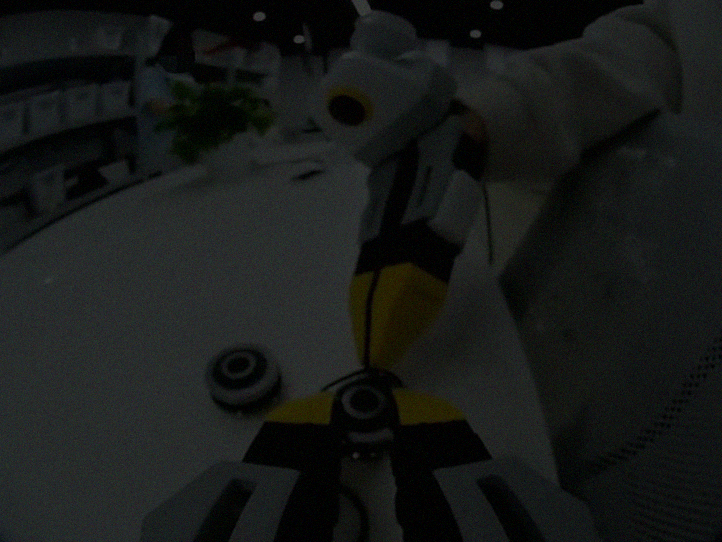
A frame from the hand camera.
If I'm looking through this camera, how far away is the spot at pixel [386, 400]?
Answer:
Approx. 12.2 centimeters.
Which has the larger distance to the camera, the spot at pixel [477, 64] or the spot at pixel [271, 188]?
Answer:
The spot at pixel [477, 64].
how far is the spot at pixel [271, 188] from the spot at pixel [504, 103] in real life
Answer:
Approx. 51.6 centimeters.
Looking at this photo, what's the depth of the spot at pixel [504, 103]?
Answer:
Approx. 17.2 centimeters.
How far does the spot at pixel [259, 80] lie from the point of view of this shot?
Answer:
Approx. 350.7 centimeters.
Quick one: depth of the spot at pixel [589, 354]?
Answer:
Approx. 14.6 centimeters.
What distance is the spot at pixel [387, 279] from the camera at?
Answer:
Approx. 13.0 centimeters.
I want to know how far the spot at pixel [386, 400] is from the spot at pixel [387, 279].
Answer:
Approx. 5.4 centimeters.
